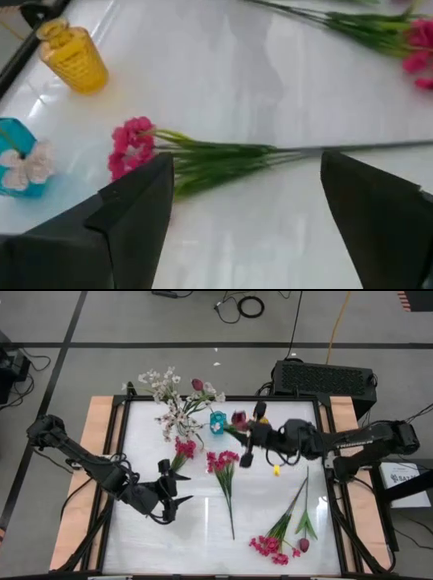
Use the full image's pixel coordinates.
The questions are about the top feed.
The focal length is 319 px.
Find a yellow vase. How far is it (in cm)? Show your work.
Location: (73, 55)
Edges: (54, 73), (91, 37)
Size in the image = sqrt((91 - 54)^2 + (73 - 37)^2) = 52 px
True size: about 7.2 cm
Depth = focal length * true size / size in the image = 319 * 7.2 / 52 = 44.2 cm
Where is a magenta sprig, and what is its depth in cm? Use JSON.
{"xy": [128, 134], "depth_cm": 38.1}
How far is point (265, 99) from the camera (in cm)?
40.2
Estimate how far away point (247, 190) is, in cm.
33.1
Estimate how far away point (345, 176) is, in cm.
9.0
